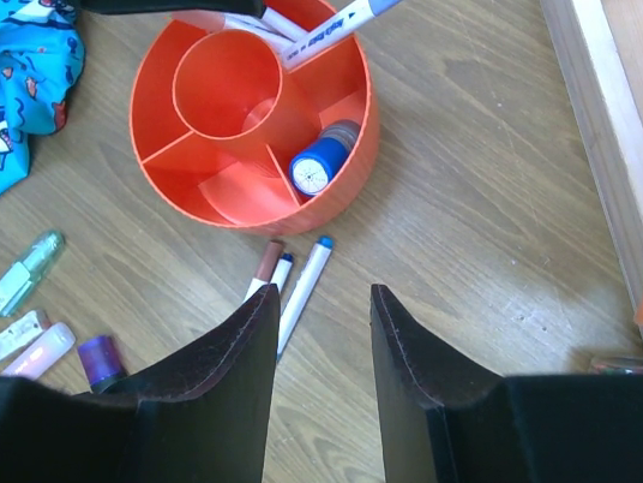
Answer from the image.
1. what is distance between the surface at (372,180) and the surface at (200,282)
156 millimeters
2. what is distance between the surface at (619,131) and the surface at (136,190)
354 millimeters
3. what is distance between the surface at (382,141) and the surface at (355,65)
74 millimeters
